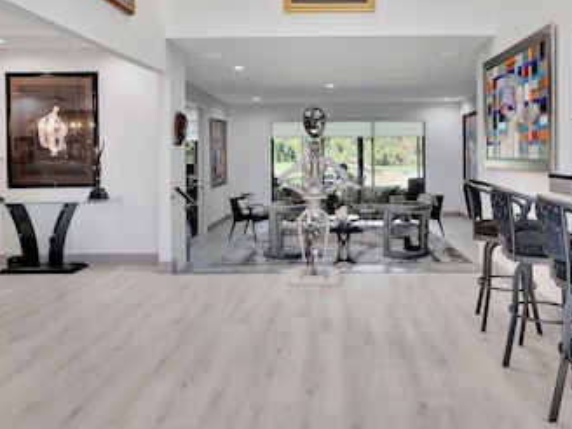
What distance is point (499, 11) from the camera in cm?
444

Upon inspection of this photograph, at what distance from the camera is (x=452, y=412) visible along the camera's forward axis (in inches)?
97.5

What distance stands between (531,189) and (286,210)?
3243 millimetres

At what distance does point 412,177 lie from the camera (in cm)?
1083

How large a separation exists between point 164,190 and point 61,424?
10.4ft

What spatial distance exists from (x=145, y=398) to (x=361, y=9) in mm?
3994

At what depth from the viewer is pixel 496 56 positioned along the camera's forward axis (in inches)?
177

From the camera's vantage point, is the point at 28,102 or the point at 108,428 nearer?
the point at 108,428

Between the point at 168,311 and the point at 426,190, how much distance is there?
25.2ft

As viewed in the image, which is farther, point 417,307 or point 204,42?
point 204,42

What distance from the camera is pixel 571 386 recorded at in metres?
2.65

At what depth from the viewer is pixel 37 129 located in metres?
6.00

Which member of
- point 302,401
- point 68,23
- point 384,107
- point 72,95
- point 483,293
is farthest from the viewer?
point 384,107

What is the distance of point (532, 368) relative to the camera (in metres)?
2.87

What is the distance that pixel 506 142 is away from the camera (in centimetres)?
428

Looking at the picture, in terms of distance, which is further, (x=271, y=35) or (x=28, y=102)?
(x=28, y=102)

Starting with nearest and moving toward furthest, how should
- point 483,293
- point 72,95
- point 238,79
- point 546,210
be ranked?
point 546,210 < point 483,293 < point 72,95 < point 238,79

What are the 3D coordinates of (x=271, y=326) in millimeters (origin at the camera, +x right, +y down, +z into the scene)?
(-91, 843, 3833)

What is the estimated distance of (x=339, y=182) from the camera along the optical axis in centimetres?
505

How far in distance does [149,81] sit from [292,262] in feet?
9.32

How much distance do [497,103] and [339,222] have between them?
2327 millimetres

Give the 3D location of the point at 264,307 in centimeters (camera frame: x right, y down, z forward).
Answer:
(-16, 79, 431)

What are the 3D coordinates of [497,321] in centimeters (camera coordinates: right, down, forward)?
(166, 82, 370)
